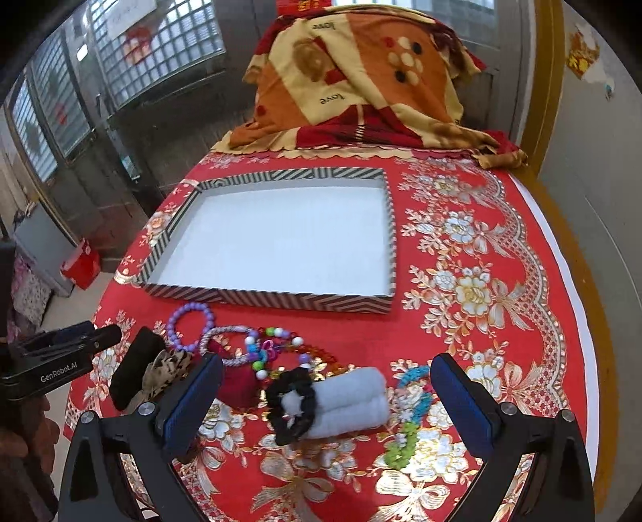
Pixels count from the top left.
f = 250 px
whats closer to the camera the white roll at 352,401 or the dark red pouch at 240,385 white roll
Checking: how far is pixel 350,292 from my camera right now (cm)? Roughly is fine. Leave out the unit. 26
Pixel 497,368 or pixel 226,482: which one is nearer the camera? pixel 226,482
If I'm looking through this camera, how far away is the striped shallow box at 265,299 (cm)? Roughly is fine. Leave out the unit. 25
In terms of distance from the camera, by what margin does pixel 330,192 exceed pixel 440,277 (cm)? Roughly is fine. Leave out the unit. 10
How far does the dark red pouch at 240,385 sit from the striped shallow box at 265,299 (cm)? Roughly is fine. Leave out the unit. 9
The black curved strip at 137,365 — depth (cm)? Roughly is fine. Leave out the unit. 21
